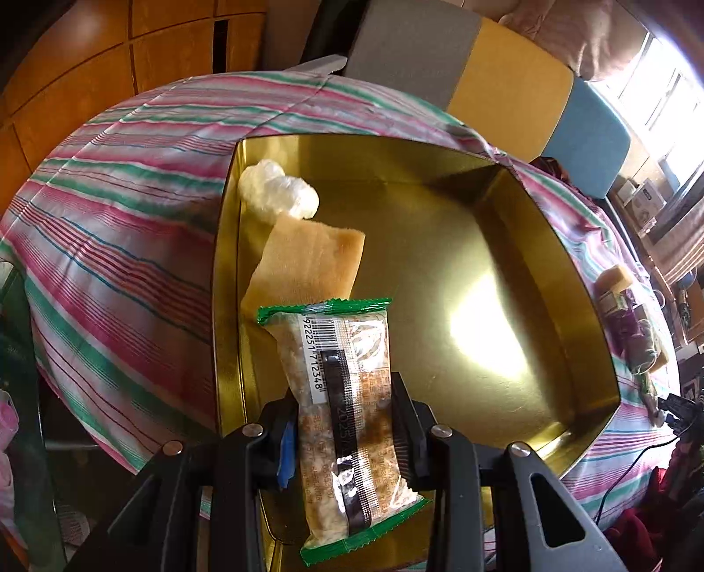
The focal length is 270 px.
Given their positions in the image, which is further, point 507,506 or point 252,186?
point 252,186

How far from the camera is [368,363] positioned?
10.0cm

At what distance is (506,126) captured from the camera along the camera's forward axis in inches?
25.58

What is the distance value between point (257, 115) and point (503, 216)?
1.113 feet

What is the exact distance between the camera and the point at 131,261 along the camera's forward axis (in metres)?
0.163

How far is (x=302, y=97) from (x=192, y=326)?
39.5cm

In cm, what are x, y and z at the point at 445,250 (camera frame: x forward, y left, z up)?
(22.1, -8.7, 4.9)

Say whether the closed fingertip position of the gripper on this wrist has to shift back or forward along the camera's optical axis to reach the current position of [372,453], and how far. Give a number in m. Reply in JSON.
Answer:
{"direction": "back", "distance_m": 0.039}

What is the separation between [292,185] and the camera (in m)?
0.172

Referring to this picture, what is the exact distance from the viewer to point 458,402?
162mm

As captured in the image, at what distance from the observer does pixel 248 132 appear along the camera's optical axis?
26.5 centimetres

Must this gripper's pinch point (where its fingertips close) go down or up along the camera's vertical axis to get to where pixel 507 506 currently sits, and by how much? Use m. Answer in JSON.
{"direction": "down", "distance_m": 0.020}

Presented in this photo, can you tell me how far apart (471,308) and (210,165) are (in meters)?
0.283

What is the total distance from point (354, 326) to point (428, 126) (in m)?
0.413

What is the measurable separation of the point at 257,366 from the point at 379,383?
0.262 ft

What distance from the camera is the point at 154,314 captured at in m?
0.149

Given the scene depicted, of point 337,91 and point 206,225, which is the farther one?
point 337,91

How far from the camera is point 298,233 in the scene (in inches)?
6.18

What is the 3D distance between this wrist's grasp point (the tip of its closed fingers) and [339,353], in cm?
3.8

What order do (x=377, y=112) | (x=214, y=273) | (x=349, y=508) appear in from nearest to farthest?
1. (x=349, y=508)
2. (x=214, y=273)
3. (x=377, y=112)

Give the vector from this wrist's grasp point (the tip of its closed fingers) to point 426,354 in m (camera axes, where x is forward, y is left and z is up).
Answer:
(0.043, -0.054, 0.003)

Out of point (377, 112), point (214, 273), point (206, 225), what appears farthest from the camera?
point (377, 112)

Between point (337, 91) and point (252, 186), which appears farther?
point (337, 91)

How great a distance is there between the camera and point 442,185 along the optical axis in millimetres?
259

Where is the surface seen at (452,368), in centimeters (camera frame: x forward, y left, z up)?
(17.2, -7.3, -4.2)

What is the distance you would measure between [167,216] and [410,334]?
0.726 ft

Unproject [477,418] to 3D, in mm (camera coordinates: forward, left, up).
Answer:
(159, -90, -76)
